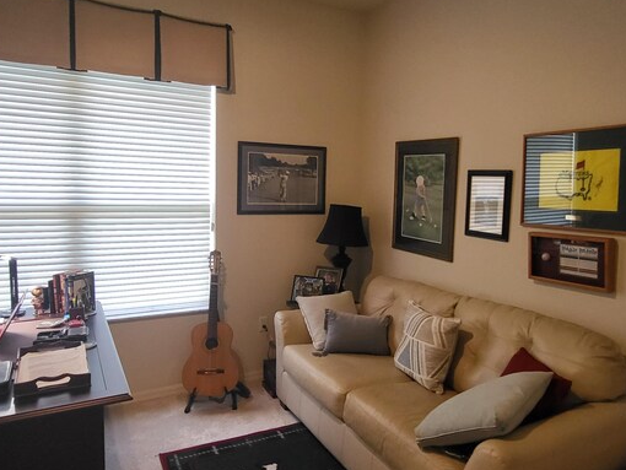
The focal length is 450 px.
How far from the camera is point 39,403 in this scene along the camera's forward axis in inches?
62.9

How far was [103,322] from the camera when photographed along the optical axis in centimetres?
254

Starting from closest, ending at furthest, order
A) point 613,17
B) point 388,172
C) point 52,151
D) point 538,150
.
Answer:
point 613,17
point 538,150
point 52,151
point 388,172

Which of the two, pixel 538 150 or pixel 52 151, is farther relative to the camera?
pixel 52 151

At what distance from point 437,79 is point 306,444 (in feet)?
8.13

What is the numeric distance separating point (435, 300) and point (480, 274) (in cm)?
32

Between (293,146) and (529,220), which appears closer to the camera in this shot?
(529,220)

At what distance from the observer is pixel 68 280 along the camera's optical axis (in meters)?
2.71

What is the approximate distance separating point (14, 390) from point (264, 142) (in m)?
2.32

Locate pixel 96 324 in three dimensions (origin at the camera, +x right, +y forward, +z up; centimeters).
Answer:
(-114, 249, -47)

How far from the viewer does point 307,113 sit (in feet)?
11.9

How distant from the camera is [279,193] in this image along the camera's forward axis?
3586mm

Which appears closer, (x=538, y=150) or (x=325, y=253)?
(x=538, y=150)

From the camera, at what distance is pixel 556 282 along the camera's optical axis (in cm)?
228

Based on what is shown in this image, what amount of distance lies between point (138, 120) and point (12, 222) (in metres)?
1.00

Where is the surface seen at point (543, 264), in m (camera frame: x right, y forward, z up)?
(1.22, 2.34, -0.15)

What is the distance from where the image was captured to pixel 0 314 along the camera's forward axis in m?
2.60

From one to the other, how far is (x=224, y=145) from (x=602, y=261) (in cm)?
251

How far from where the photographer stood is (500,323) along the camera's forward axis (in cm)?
232

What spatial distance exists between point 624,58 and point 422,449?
6.34 ft

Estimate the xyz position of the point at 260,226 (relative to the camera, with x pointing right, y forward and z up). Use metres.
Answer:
(-0.40, 3.56, 0.07)

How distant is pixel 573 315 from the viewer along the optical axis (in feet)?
7.32

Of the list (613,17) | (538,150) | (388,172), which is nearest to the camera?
(613,17)
